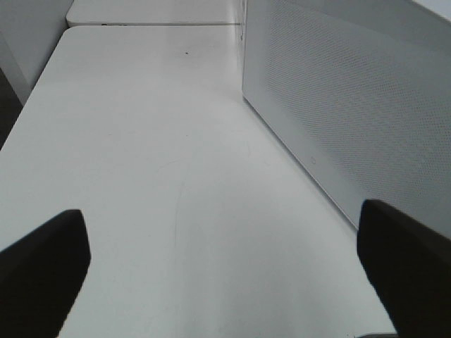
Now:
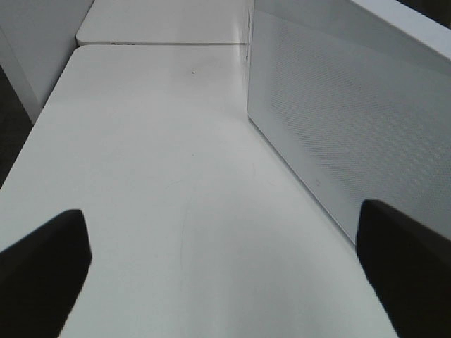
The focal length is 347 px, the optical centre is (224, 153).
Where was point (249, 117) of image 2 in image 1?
[244, 97]
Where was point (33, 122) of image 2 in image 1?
[22, 104]
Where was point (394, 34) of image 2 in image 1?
[393, 1]
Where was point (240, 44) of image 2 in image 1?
[235, 24]
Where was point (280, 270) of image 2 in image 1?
[275, 249]
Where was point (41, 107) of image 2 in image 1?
[31, 88]
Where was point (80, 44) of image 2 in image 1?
[70, 24]
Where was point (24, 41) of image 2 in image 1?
[11, 20]
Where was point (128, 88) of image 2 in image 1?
[120, 69]
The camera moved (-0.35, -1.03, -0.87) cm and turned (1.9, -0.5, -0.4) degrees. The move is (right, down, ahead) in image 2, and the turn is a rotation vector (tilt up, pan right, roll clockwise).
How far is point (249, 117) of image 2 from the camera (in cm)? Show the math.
Same point in image 1: (244, 97)
Lens distortion: small
With the camera's turn undone = (244, 97) rotated by (-1.9, 0.5, 0.4) degrees = (247, 109)
Shift in y = 109 − 117 = -8 px, too small to triangulate
Depth by eye ≈ 56.3 cm
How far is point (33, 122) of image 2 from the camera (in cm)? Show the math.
Same point in image 1: (22, 104)
Lens distortion: small
With the camera's turn undone = (22, 104) rotated by (-1.9, 0.5, 0.4) degrees = (27, 115)
Shift in y = 115 − 122 = -7 px, too small to triangulate
Depth by eye ≈ 61.3 cm
